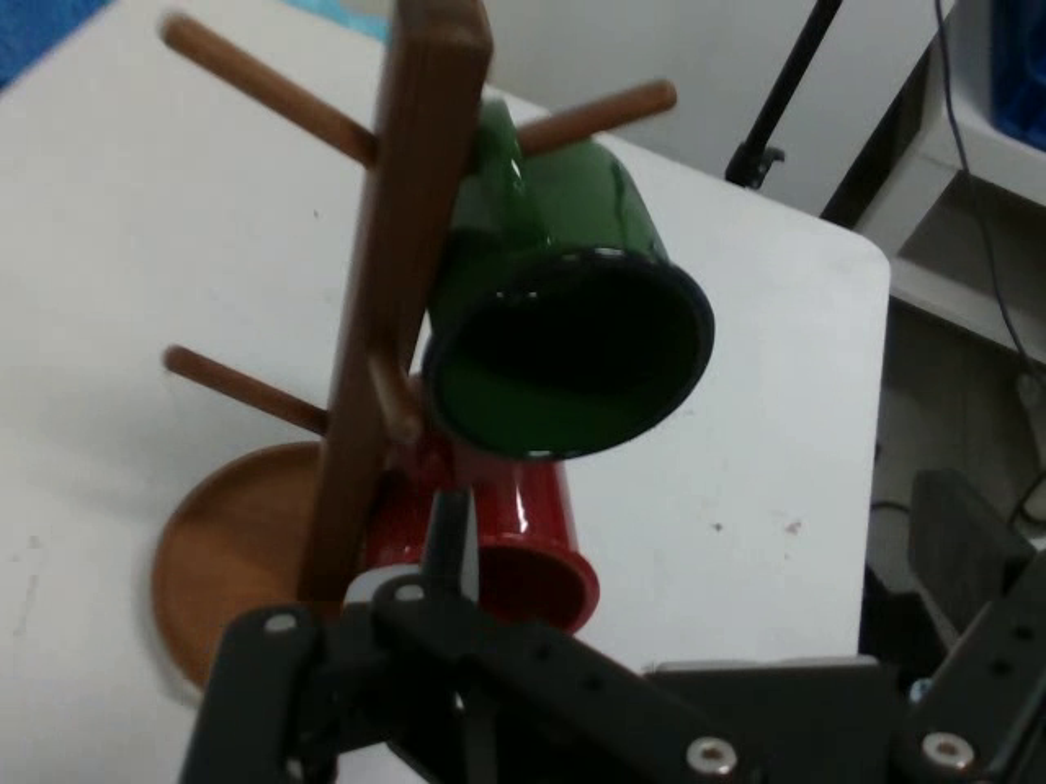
the green mug located at [572, 335] grip opening: 8.5 cm.
